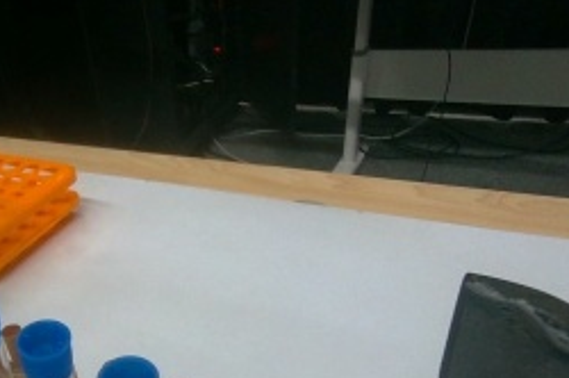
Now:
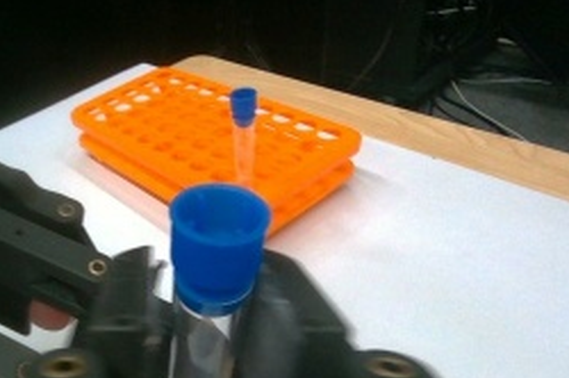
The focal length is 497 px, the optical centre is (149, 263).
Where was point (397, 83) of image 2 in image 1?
[168, 144]
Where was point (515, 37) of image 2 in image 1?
[249, 100]
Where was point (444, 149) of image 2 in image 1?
[162, 175]
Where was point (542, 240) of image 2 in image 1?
[222, 223]
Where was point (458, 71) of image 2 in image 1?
[217, 130]
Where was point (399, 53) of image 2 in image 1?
[162, 120]
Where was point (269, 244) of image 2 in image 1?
[13, 273]
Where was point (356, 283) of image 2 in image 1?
[85, 286]
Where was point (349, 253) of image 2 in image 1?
[80, 265]
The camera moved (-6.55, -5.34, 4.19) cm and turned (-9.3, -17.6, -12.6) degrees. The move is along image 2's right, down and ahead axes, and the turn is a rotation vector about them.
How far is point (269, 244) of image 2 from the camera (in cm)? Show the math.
In image 1: (13, 273)
Lens distortion: small
With the camera's turn undone = (13, 273) rotated by (9.3, 17.6, 12.6) degrees = (177, 180)
Shift in x = 177 − 269 = -92 px
Pixels from centre = 177 − 149 = 28 px
Depth = (focal length × move right − pixels from centre × move ahead) / shift = (497 × (-6.55) − 28 × 4.19) / (-92) = (-3255.35 − 117.32) / (-92) = -3372.67 / (-92) = 36.7 cm
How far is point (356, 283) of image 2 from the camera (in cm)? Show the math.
In image 1: (85, 286)
Lens distortion: small
With the camera's turn undone = (85, 286) rotated by (9.3, 17.6, 12.6) degrees = (244, 207)
Shift in x = 244 − 356 = -112 px
Pixels from centre = 244 − 149 = 95 px
Depth = (focal length × move right − pixels from centre × move ahead) / shift = (497 × (-6.55) − 95 × 4.19) / (-112) = (-3255.35 − 398.05) / (-112) = -3653.4 / (-112) = 32.6 cm
